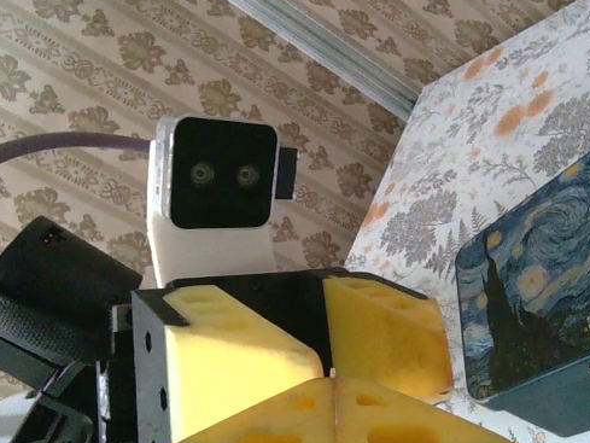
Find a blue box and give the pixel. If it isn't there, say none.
(567, 270)

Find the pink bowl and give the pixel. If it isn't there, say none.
none

